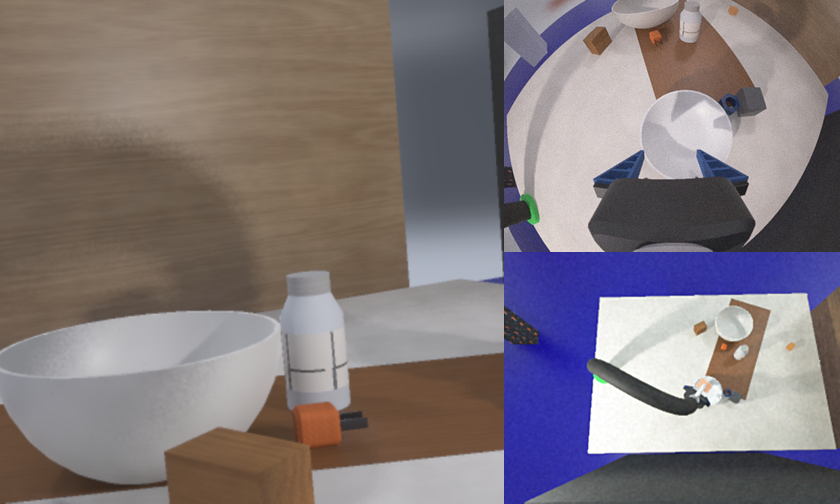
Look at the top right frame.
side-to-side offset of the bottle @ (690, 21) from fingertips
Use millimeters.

40mm to the right

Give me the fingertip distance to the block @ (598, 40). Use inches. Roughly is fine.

12in

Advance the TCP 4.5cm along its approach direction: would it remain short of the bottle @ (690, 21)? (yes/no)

yes

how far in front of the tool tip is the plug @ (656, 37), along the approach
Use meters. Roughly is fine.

0.14m

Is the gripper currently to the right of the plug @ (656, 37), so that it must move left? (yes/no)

yes

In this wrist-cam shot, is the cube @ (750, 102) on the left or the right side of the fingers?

right

